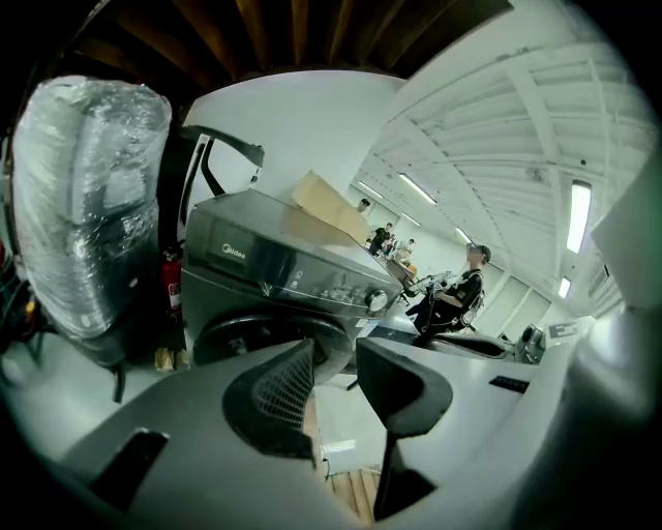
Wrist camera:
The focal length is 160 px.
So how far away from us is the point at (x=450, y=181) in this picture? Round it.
The depth of the point at (x=450, y=181) is 2.29 meters.
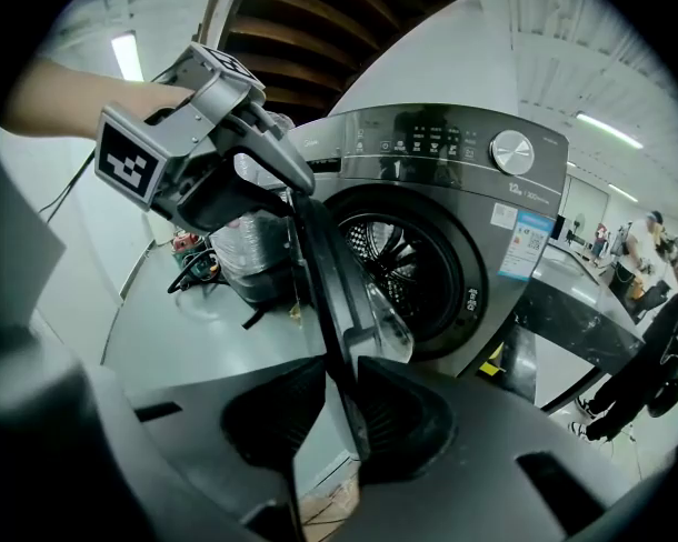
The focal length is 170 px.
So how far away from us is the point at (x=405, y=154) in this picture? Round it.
The depth of the point at (x=405, y=154) is 0.22 meters.
